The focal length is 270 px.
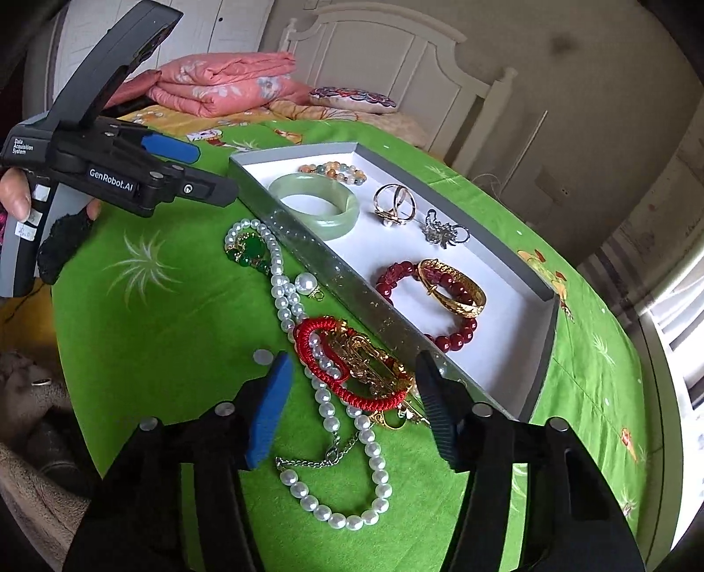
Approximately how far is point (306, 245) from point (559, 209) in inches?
44.96

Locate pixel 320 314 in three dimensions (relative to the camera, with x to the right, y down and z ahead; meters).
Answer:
(-0.020, 0.014, 0.160)

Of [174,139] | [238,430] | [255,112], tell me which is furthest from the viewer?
[255,112]

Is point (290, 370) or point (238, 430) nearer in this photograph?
point (238, 430)

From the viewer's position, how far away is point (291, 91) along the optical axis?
3.319 ft

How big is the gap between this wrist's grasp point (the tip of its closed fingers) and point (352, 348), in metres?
0.016

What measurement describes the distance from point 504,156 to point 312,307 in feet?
3.743

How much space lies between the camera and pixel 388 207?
0.268 m

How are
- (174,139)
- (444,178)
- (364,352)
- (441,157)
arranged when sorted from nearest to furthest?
(364,352) < (174,139) < (444,178) < (441,157)

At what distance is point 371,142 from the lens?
42.8 cm

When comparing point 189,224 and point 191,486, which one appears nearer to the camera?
point 191,486

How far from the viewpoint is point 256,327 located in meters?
0.142

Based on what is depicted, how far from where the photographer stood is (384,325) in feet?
0.490

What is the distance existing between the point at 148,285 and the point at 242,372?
0.281 ft

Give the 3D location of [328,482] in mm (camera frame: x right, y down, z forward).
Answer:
(-12, 86, 100)

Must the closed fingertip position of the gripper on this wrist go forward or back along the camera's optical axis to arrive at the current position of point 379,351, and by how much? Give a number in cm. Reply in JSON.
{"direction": "forward", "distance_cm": 1.9}

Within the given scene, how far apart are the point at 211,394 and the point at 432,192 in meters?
0.271

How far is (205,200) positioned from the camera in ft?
0.447

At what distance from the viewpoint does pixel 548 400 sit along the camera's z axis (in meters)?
0.167

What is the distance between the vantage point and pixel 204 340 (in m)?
0.127

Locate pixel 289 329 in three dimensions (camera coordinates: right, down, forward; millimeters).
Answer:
(-34, 20, 142)

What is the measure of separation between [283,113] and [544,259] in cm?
108.1

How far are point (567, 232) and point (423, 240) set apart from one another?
3.406 feet

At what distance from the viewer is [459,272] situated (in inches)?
8.45

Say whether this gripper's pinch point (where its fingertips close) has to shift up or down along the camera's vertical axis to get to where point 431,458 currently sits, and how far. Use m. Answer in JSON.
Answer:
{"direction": "down", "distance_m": 0.052}

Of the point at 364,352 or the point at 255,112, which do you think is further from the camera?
the point at 255,112

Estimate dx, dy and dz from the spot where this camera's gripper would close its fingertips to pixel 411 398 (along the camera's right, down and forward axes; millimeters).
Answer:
(31, 23, 11)
